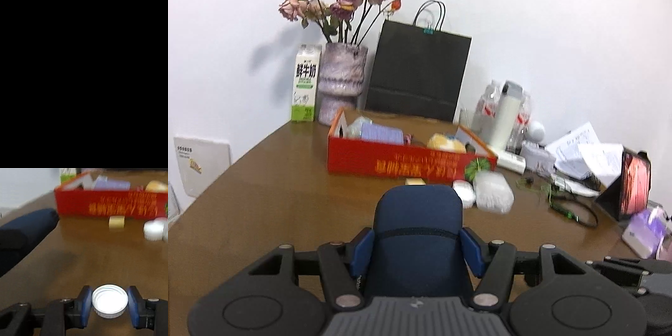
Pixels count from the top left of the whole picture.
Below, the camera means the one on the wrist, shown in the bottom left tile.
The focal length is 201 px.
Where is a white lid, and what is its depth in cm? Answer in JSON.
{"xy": [154, 230], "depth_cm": 36.2}
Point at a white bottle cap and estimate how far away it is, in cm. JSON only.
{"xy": [109, 301], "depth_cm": 12.0}
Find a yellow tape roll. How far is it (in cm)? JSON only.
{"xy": [117, 221], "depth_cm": 41.6}
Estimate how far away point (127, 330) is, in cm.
19.9
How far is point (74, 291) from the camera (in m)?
0.258
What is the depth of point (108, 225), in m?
0.428
